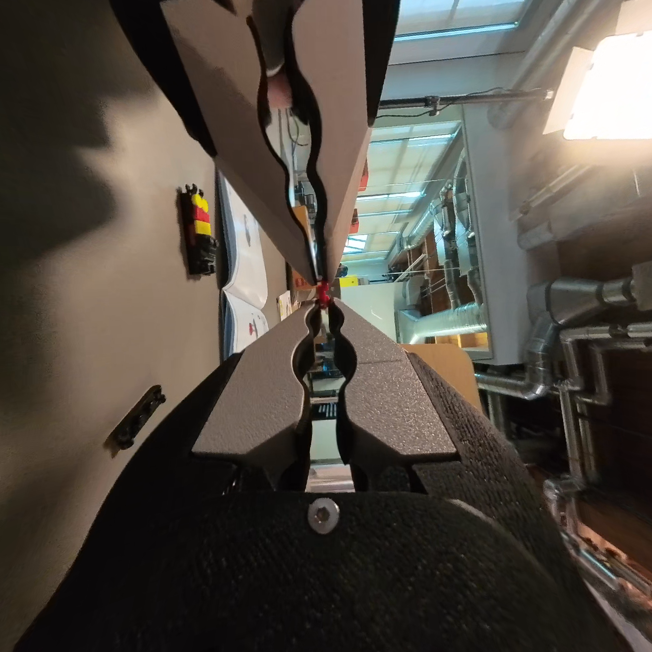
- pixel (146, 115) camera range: 137 mm
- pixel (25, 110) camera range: 82 mm
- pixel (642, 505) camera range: 2292 mm
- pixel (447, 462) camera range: 63 mm
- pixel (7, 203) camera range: 75 mm
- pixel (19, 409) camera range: 75 mm
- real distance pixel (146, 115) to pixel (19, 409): 143 mm
